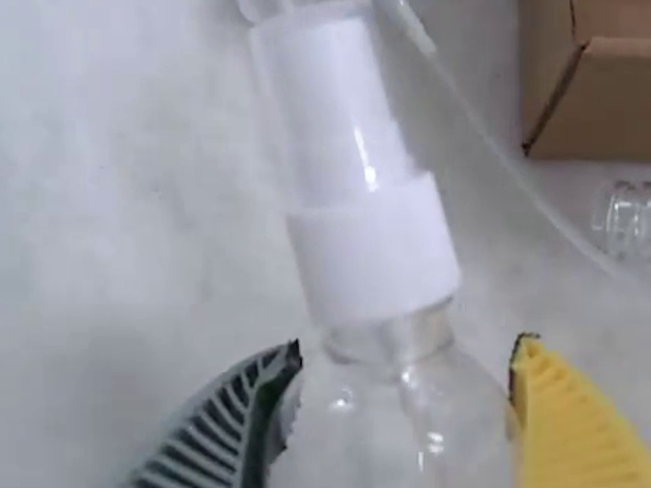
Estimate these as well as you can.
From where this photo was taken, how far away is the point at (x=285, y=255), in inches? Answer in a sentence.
The camera is separated from the point at (x=285, y=255) by 7.0in.
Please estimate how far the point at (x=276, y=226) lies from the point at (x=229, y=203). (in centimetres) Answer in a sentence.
distance from the point at (x=276, y=226) to the point at (x=229, y=203) is roughly 1.5cm
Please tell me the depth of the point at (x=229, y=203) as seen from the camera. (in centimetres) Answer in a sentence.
Measured from the camera, the point at (x=229, y=203) is 18.3cm away.
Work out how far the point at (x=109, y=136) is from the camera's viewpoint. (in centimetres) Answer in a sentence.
The z-distance from the camera to the point at (x=109, y=136) is 19.1cm.
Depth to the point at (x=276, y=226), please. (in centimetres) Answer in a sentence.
The distance between the lens and the point at (x=276, y=226) is 18.0cm.
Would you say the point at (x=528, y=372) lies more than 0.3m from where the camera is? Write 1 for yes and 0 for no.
0
